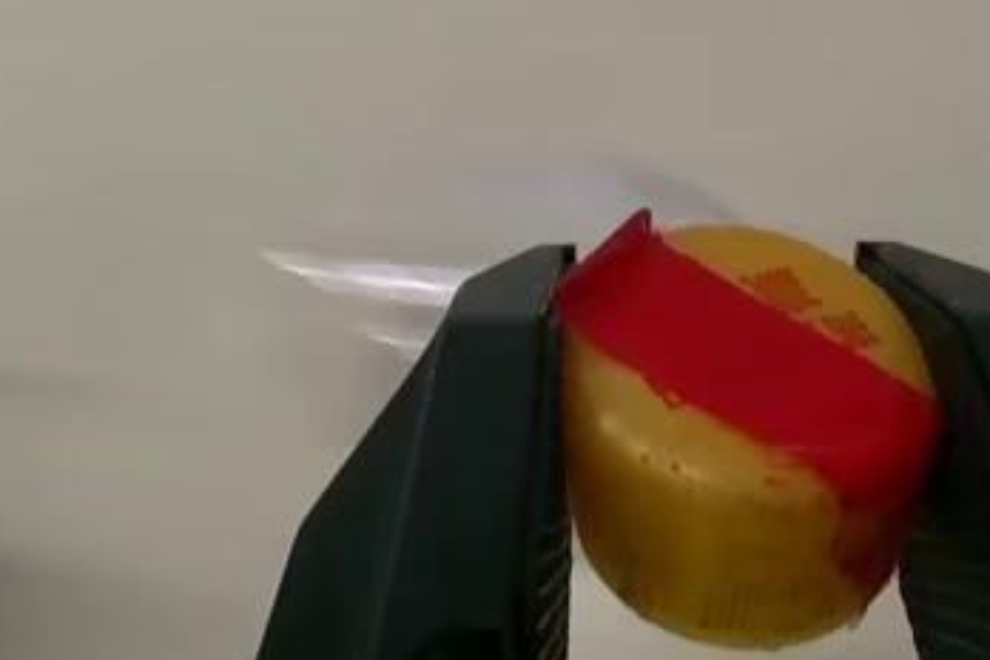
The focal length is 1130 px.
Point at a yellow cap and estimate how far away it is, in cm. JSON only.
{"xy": [735, 445], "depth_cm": 7.0}
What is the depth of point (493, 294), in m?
0.08
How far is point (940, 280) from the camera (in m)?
0.08
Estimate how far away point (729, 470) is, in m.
0.07
